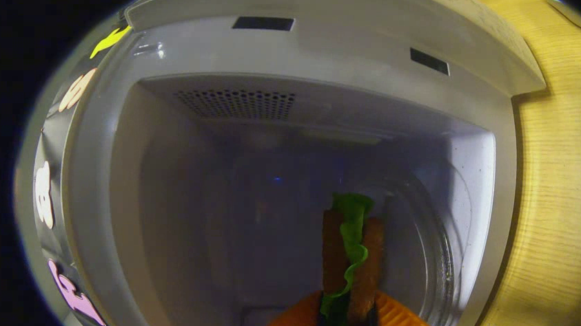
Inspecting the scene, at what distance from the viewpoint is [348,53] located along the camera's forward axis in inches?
2.69

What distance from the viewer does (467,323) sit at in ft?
0.250

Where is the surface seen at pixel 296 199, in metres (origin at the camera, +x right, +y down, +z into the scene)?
(0.007, 0.052, 0.274)

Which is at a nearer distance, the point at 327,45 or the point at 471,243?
the point at 327,45

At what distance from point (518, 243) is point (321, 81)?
168 mm

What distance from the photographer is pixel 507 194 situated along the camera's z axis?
8.0 centimetres

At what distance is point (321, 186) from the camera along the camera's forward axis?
0.906ft

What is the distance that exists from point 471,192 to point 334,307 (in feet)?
0.362

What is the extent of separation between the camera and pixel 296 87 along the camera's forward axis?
0.073m

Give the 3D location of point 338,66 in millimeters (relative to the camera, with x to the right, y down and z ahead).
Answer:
(14, -38, 68)

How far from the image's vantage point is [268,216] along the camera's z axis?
0.272m

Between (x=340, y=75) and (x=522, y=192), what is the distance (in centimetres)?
14.6

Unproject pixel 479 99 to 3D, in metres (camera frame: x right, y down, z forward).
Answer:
(0.088, -0.042, 0.075)

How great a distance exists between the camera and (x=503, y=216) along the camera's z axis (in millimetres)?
80

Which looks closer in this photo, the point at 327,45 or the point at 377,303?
the point at 327,45

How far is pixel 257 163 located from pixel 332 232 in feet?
0.556

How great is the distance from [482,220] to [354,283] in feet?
0.279

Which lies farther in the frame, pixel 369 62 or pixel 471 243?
pixel 471 243

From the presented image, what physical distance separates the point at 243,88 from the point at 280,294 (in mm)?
317

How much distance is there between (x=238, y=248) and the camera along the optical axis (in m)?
0.269

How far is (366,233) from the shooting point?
4.30 inches
